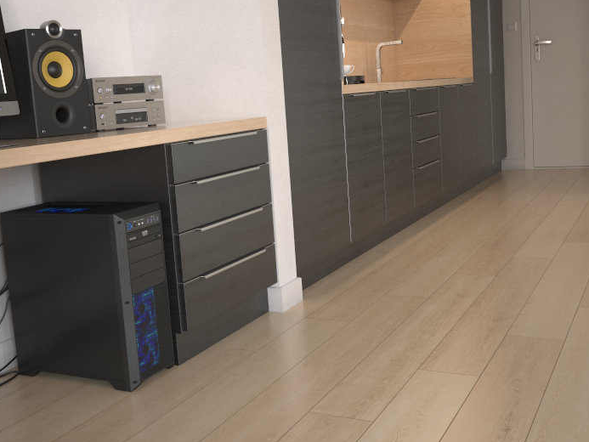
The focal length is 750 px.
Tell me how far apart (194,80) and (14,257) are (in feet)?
3.33

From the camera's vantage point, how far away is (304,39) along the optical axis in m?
3.08

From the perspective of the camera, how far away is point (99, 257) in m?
2.15

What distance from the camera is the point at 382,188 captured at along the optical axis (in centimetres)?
395

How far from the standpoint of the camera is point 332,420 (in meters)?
1.94

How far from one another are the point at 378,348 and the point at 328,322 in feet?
1.12

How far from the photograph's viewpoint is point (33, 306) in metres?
2.31

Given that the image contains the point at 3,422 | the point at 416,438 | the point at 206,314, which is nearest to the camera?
the point at 416,438

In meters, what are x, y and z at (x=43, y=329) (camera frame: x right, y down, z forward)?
(-0.77, 0.33, 2.31)

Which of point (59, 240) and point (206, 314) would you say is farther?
point (206, 314)

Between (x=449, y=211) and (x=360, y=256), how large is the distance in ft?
4.42

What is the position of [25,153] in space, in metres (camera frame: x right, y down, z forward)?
(-0.63, -0.16, 1.74)

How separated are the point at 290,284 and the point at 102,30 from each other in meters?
1.22

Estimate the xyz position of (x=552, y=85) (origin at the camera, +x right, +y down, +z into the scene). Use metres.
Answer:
(2.25, -1.19, 6.67)

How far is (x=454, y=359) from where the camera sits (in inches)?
90.7

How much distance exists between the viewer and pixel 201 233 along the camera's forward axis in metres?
2.42

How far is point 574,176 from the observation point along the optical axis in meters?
6.18

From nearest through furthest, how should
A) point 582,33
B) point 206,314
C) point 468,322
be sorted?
point 206,314, point 468,322, point 582,33

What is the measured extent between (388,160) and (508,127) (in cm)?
324

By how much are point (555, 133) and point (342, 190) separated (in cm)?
392

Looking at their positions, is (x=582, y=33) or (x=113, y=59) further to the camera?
(x=582, y=33)

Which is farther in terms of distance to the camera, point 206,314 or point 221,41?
point 221,41

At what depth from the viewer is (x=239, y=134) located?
2595 mm
